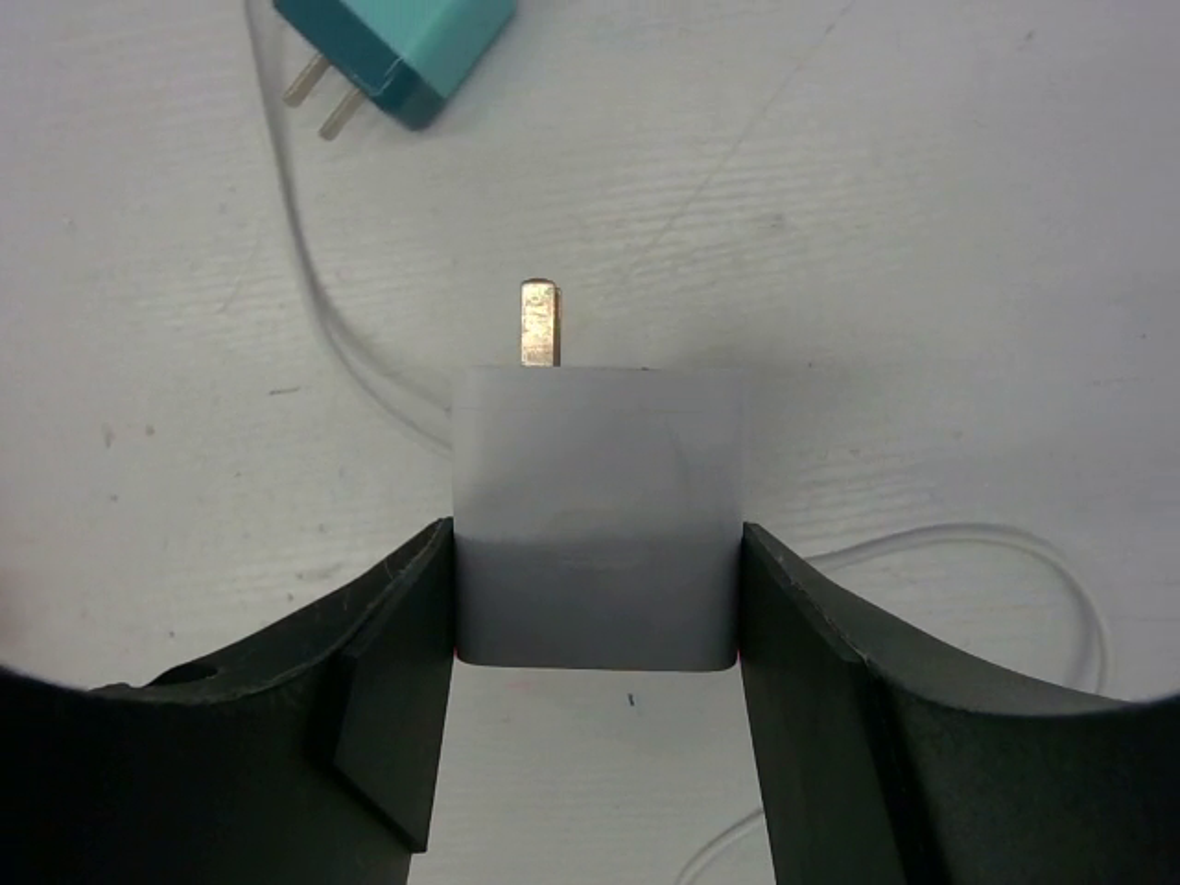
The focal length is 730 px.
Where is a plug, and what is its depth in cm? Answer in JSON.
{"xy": [408, 54], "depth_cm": 17.0}
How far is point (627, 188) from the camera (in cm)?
19.5
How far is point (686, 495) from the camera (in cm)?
12.7
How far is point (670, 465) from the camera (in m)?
0.126
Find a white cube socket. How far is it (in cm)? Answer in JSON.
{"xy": [600, 474], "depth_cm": 12.6}
